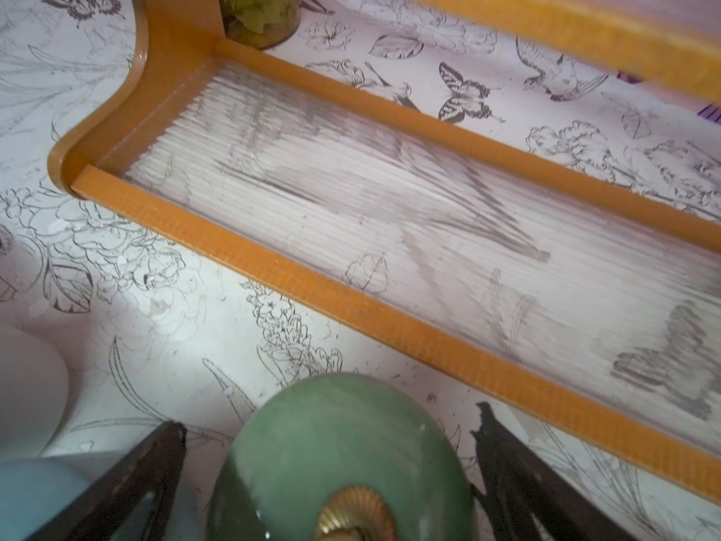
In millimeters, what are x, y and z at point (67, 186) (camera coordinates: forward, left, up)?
(179, 194, 52)

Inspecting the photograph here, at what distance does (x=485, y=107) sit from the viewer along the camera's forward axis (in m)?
0.32

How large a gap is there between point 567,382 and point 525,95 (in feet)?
0.91

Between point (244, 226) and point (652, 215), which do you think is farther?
point (652, 215)

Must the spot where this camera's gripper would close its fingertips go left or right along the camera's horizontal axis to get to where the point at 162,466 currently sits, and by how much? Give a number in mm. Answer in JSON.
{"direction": "left", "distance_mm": 45}

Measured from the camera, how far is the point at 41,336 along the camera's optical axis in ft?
0.53

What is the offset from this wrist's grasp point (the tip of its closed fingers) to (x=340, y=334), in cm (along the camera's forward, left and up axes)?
(10.3, 0.4, 1.0)

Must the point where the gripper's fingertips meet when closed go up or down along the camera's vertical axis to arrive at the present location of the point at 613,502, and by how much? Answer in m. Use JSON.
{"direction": "down", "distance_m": 0.072}

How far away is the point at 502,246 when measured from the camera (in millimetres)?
250

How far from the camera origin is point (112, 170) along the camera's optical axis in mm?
205

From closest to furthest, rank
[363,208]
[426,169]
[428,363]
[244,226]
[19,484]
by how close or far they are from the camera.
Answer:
[19,484] < [428,363] < [244,226] < [363,208] < [426,169]

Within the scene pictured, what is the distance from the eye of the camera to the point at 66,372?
0.15m

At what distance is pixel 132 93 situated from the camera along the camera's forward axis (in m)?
0.20

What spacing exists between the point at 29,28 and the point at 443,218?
44.5 centimetres

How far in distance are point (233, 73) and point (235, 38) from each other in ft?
0.13

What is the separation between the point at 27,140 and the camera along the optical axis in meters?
0.22

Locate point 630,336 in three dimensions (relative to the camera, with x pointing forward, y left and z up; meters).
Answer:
(0.235, -0.186, -0.043)

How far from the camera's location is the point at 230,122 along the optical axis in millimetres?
257

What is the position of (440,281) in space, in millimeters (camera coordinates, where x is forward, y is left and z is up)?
(227, -56, -7)

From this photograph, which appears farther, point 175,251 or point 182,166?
point 182,166

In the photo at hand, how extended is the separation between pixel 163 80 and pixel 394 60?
23.2 cm

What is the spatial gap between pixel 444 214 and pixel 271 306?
15.2 cm

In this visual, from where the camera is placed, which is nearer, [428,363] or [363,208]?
[428,363]

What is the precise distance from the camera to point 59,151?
0.17 metres

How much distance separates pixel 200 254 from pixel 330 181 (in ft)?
0.38

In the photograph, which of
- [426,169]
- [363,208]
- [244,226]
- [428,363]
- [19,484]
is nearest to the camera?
[19,484]

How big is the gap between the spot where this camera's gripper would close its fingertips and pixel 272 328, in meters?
0.11
